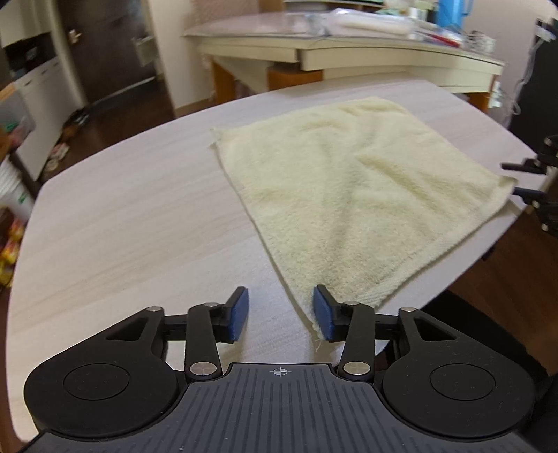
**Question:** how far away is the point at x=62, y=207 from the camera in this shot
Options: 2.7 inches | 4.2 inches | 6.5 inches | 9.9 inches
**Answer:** 9.9 inches

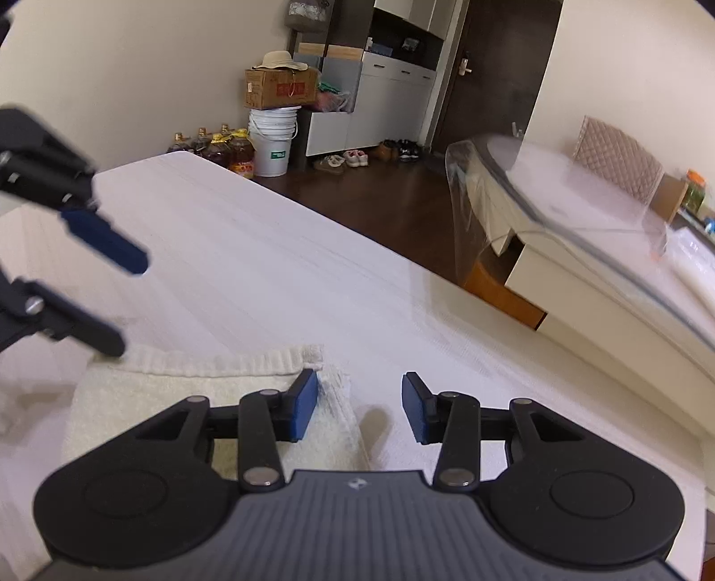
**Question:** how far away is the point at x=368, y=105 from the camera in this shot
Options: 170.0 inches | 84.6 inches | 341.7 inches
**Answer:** 84.6 inches

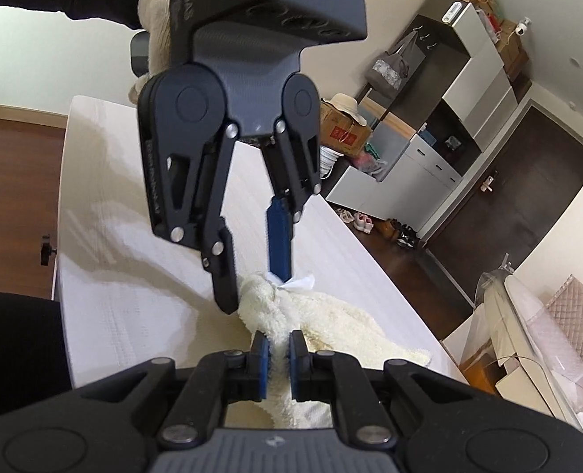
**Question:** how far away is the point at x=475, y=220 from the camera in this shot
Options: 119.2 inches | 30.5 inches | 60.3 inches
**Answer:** 119.2 inches

